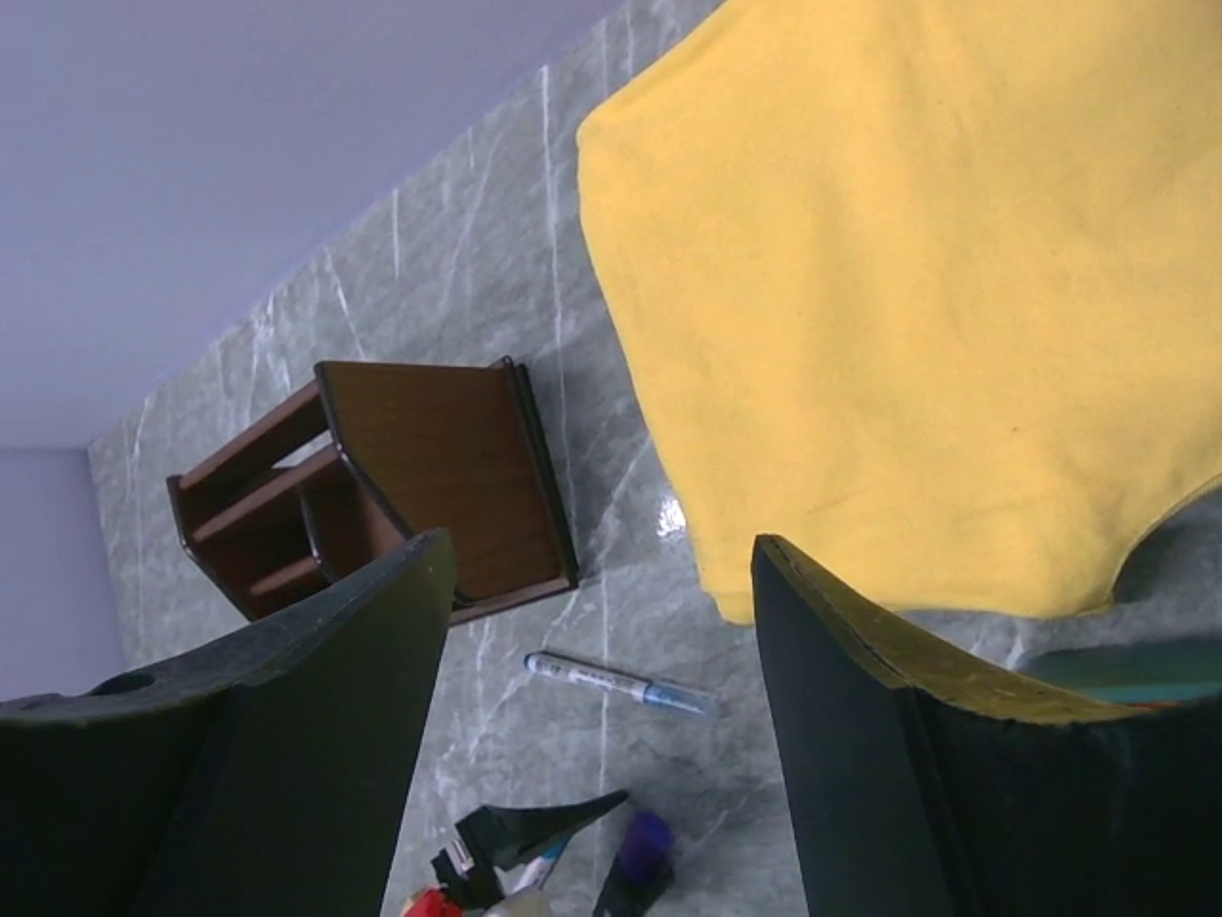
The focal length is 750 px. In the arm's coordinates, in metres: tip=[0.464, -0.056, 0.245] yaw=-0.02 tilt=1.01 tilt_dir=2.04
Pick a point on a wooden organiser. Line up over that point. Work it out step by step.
Wooden organiser: pixel (434, 447)
Where the gripper would land: (904, 487)
Error right in the image ~ -0.225 m
Error up in the image ~ 0.013 m
Image right, in the arm's axes = (cos(yaw), sin(yaw)) = (cos(-0.02), sin(-0.02)) = (1.000, -0.020)
Image up, in the arm's axes = (-sin(yaw), cos(yaw)) = (0.020, 1.000)
Move = error right * image right + error up * image up = -0.225 * (1.000, -0.020) + 0.013 * (0.020, 1.000) = (-0.225, 0.018) m
Goal = tip + move = (0.464, -0.056) + (-0.225, 0.018) = (0.239, -0.038) m
Distance to move = sqrt((-0.225)**2 + 0.018**2) = 0.226 m
Lined up before the move (within 0.02 m)? 0.226 >= 0.02, so no
